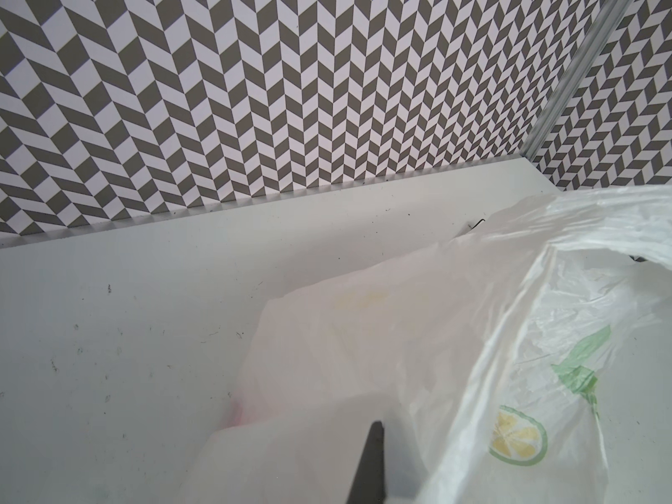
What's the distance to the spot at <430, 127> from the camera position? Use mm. 566 millimeters
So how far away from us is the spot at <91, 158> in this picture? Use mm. 416 millimeters
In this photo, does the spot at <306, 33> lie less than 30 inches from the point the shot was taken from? yes
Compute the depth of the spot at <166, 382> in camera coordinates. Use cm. 33.2 centimeters
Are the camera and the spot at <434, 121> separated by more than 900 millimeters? no
